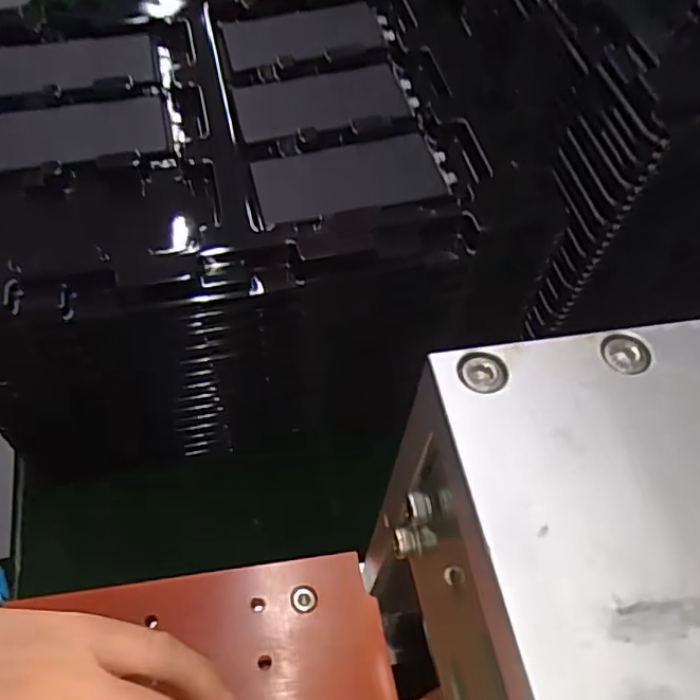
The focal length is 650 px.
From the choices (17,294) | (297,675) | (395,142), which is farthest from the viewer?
(395,142)

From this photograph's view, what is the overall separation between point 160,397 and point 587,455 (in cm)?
24.0

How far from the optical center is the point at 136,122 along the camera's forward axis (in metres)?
0.331

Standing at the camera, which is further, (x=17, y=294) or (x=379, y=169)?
(x=379, y=169)

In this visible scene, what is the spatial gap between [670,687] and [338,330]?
0.789 feet

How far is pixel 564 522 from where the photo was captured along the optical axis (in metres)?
0.116

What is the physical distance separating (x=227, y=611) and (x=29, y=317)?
0.467 feet

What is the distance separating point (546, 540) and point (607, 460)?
2.0 centimetres

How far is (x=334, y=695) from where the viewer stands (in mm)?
215

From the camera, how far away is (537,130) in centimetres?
31.9

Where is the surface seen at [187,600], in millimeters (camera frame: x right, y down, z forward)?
(-60, 93, 228)

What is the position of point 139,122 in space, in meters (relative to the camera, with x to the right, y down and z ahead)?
(-0.108, -0.115, 0.330)

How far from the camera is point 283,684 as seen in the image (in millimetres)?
215

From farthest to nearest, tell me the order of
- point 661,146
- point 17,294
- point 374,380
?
point 374,380 → point 661,146 → point 17,294

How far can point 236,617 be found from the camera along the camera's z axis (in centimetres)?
22.6

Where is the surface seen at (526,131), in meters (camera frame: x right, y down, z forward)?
(0.080, -0.099, 0.318)

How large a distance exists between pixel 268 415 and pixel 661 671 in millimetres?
276

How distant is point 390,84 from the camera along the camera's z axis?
357 millimetres

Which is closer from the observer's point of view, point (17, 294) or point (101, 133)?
point (17, 294)

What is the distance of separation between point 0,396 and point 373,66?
24.8cm

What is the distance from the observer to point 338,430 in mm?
375

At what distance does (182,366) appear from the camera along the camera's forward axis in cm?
30.3
